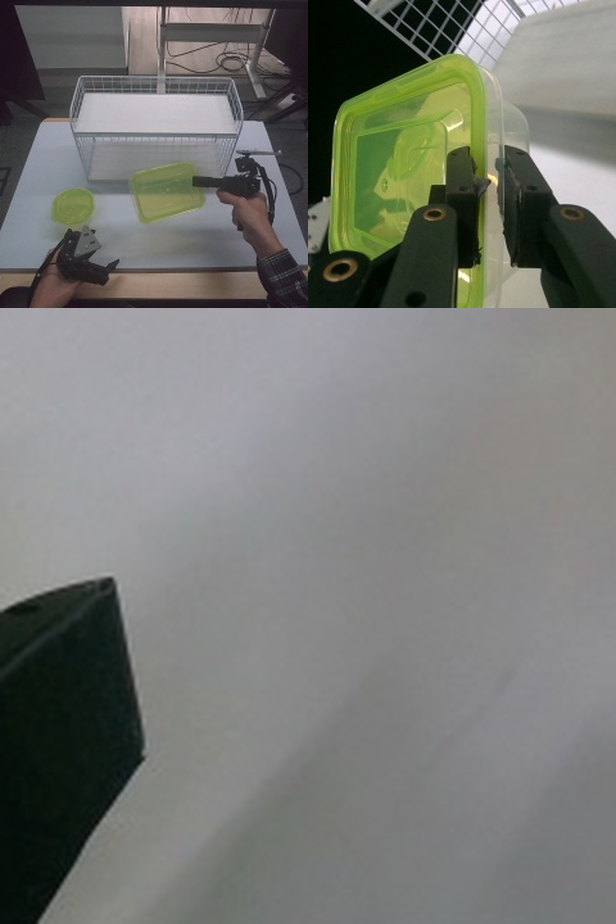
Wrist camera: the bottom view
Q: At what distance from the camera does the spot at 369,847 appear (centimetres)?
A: 11.8 cm
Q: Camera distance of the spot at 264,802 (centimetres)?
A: 12.5 cm
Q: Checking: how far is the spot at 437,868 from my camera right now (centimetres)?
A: 11.4 cm
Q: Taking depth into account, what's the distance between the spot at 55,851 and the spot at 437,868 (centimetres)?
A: 5.6 cm
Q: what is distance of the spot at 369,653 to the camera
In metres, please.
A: 0.134 m
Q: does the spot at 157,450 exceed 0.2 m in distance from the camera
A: no
